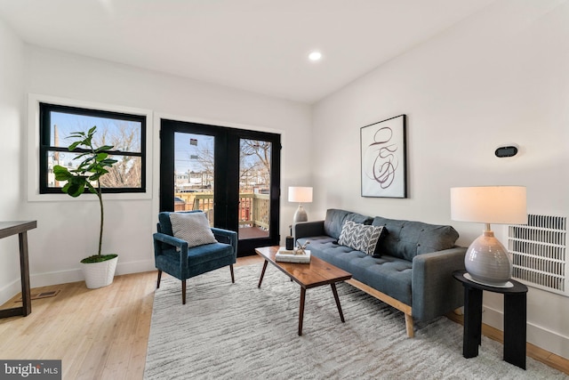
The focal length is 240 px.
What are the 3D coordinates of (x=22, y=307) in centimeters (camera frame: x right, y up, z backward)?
(-233, -104, -211)

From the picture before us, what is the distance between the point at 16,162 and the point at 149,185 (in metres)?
1.27

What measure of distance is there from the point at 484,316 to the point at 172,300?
114 inches

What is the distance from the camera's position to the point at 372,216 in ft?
10.5

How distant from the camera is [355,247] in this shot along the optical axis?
8.89 feet

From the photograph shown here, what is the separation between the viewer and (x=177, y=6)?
2141 mm

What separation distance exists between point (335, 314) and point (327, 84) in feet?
10.3

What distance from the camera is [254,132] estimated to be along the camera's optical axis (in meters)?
4.03

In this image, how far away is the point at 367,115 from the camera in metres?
3.33

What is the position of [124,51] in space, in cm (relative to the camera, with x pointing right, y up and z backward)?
(-190, 165, -283)

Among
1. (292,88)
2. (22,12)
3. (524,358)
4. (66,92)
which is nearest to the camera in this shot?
(524,358)

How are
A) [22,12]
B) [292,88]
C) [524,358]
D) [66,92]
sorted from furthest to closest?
1. [292,88]
2. [66,92]
3. [22,12]
4. [524,358]

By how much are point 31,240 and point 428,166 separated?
14.8 feet

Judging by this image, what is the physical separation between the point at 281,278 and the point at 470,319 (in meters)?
1.88

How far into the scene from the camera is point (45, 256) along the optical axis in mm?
2752

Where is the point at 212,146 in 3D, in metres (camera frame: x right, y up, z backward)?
(-1.14, 0.69, -3.74)

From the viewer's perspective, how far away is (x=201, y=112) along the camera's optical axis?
3.59m

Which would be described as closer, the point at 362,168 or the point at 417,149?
the point at 417,149

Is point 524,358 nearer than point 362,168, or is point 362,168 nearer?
point 524,358

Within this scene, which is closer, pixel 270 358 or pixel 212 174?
pixel 270 358

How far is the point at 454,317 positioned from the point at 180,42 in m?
3.93

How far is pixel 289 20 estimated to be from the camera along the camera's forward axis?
230 centimetres

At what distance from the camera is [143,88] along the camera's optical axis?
3229mm
